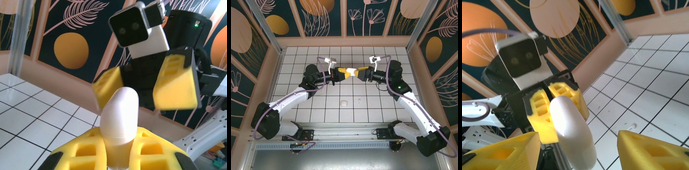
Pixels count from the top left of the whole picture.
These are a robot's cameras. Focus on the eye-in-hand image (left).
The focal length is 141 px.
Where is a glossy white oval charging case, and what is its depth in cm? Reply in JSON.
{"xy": [118, 113], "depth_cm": 7.5}
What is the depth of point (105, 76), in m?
0.170
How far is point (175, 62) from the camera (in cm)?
12.8
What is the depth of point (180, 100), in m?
0.107
